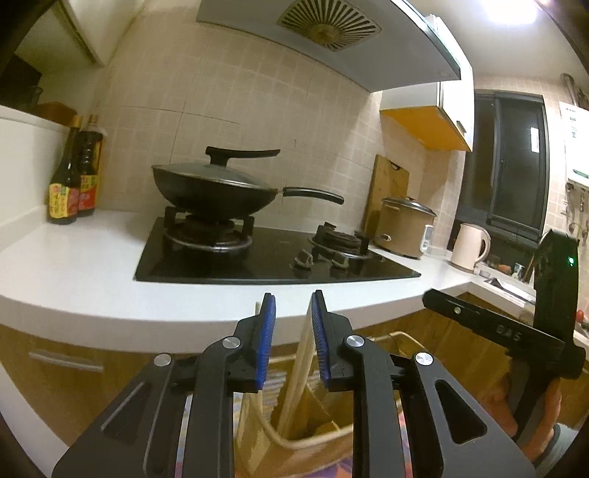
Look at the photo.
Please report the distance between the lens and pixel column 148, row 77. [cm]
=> The depth is 48.5 centimetres.
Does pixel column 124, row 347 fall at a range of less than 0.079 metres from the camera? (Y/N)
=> N
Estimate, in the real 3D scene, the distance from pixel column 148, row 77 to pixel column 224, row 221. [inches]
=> roughly 24.1 inches
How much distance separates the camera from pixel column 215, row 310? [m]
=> 0.254 metres.
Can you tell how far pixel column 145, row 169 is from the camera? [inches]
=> Depth: 23.8 inches.
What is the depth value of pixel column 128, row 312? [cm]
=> I'd estimate 19.2 centimetres.
